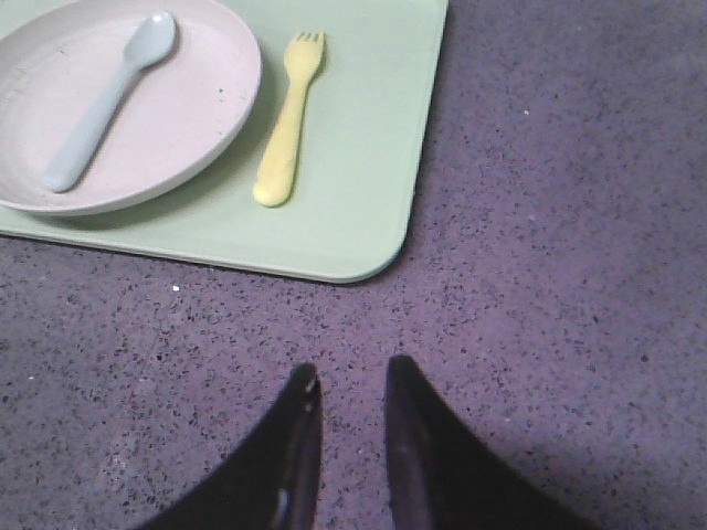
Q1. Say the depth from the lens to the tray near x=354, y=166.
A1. 330 mm

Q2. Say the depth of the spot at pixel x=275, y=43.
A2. 398 mm

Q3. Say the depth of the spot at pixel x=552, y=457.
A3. 236 mm

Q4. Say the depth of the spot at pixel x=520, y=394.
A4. 251 mm

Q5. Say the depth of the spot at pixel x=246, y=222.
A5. 312 mm

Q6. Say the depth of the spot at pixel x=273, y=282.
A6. 292 mm

